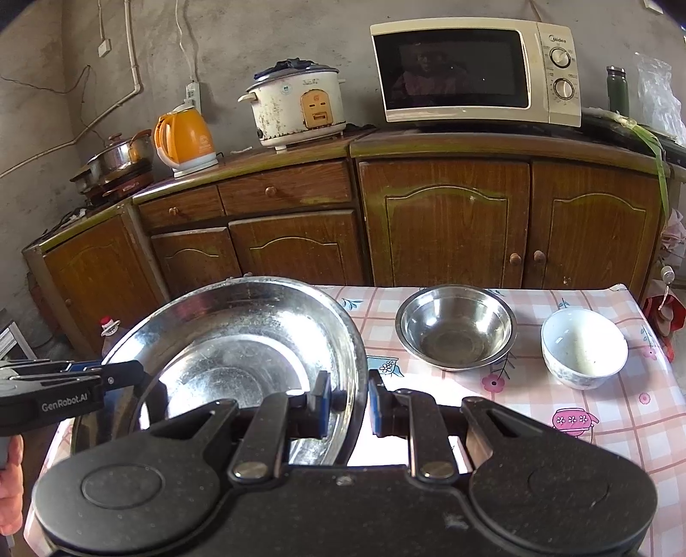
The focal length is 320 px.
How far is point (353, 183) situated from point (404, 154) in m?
0.149

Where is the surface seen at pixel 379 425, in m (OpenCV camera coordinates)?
(0.011, 0.039, 0.096)

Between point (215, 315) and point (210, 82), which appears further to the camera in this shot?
point (210, 82)

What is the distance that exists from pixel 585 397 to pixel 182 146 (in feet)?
3.924

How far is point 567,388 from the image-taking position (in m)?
0.340

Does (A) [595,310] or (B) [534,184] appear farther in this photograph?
(B) [534,184]

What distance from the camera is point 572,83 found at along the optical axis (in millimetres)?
434

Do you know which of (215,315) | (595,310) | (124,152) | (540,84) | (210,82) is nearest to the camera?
(215,315)

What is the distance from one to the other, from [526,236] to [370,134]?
0.480 m

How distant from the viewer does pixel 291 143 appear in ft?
2.727

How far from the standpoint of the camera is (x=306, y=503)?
0.155 feet

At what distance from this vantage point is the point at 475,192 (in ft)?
1.993

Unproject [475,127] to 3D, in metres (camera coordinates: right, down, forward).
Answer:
(0.303, -0.402, 0.613)

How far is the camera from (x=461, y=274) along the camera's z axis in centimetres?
72.1

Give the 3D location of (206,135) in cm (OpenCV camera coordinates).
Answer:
(-47.0, -56.8, 91.4)

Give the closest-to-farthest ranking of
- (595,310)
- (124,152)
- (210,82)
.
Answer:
(595,310), (124,152), (210,82)

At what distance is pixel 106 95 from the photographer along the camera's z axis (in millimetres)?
1153

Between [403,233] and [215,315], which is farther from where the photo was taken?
[403,233]

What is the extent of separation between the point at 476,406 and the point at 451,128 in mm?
723

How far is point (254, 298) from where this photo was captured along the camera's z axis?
0.700ft

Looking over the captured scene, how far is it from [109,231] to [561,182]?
1.329 m

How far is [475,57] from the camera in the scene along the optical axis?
493mm

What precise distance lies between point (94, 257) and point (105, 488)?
1210mm
